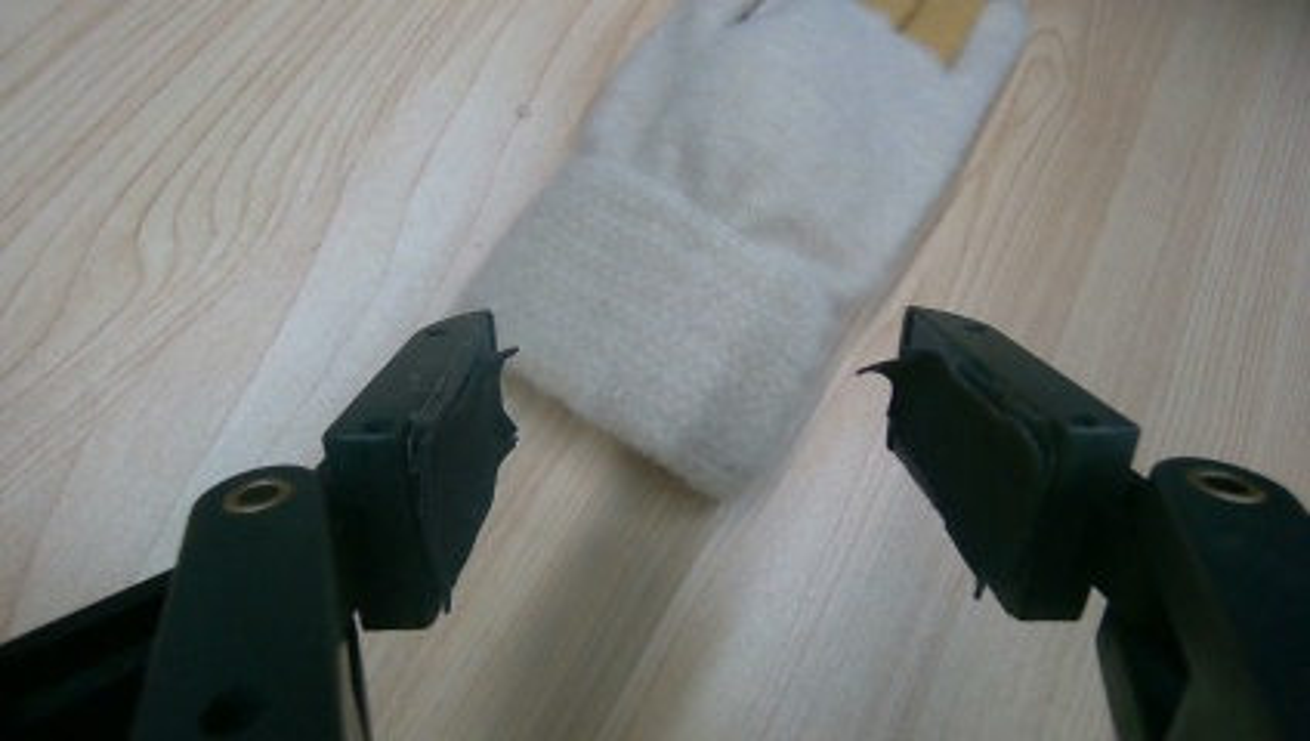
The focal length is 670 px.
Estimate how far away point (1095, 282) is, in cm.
18.5
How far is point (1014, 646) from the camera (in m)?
0.149
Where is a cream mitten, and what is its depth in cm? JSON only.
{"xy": [724, 220], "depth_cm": 14.9}
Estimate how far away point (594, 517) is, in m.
0.145
